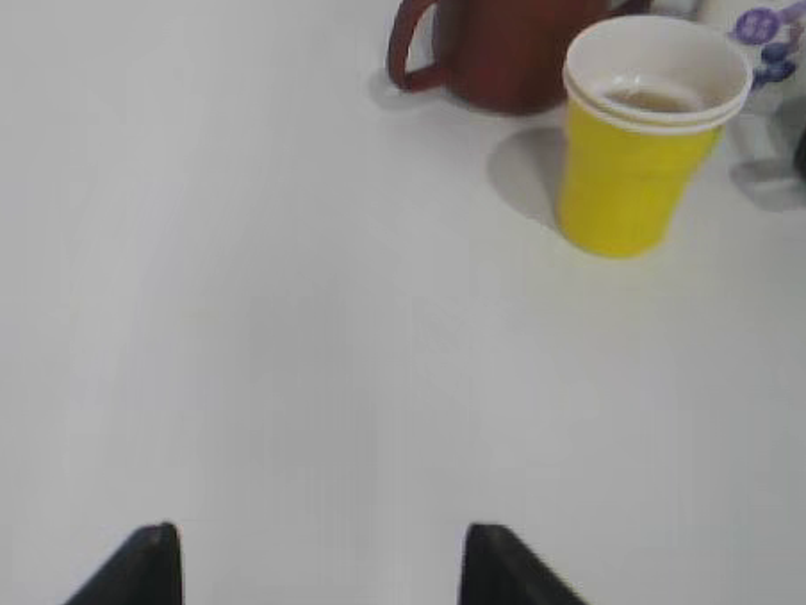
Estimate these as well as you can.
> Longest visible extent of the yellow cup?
0.099 m
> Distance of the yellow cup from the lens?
0.351 m
